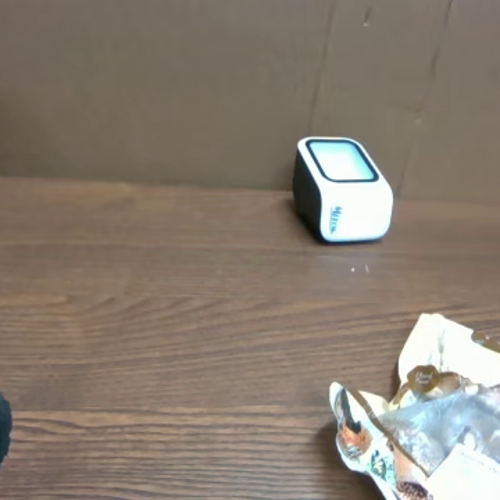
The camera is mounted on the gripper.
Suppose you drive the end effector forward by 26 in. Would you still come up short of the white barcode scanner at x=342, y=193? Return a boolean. False
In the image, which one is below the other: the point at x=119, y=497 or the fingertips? The point at x=119, y=497
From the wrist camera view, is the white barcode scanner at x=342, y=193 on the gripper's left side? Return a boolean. False
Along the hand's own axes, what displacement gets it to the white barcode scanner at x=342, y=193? Right 3.8 in, down 3.4 in and forward 15.5 in
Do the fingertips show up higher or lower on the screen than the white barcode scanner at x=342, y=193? Lower
